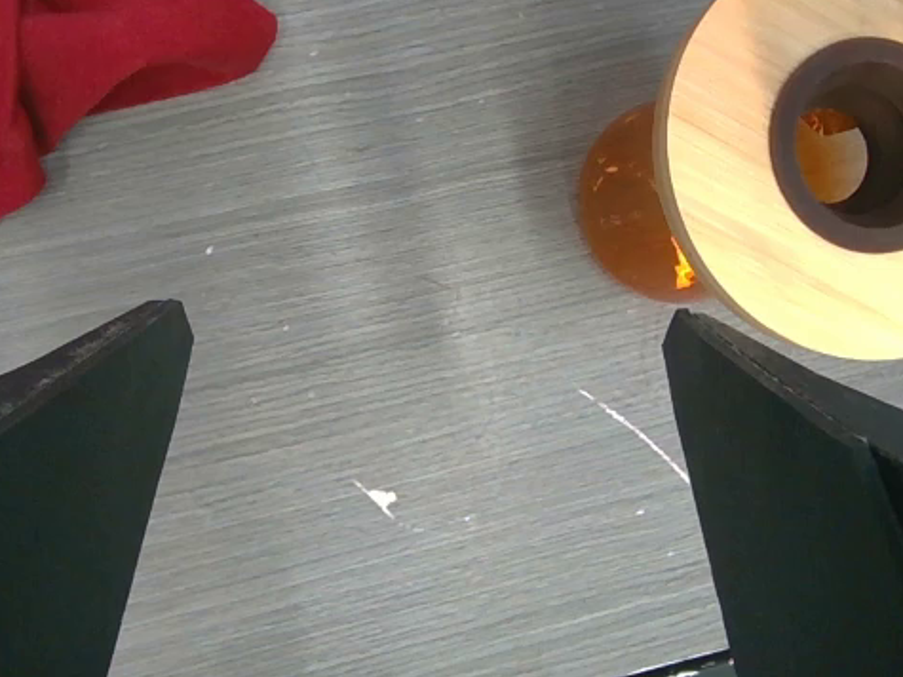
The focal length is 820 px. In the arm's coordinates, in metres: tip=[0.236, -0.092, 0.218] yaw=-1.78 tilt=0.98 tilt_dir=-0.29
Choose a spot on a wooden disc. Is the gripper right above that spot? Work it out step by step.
Wooden disc: at (864, 303)
Where the gripper would land: (375, 319)
Gap right in the image ≈ 0.127 m
Gap up in the image ≈ 0.004 m
Image right, in the arm's axes = (cos(yaw), sin(yaw)) = (cos(-1.78), sin(-1.78)) = (-0.208, -0.978)
Image up, in the arm's axes = (-sin(yaw), cos(yaw)) = (0.978, -0.208)
Move = gap right × image right + gap up × image up = 0.127 × (-0.208, -0.978) + 0.004 × (0.978, -0.208) = (-0.023, -0.125) m
New position = tip + move = (0.236, -0.092) + (-0.023, -0.125) = (0.213, -0.217) m
Length of the move = √((-0.023)² + (-0.125)²) = 0.127 m
Lined up (within 0.02 m)? 0.127 ≥ 0.02, so no
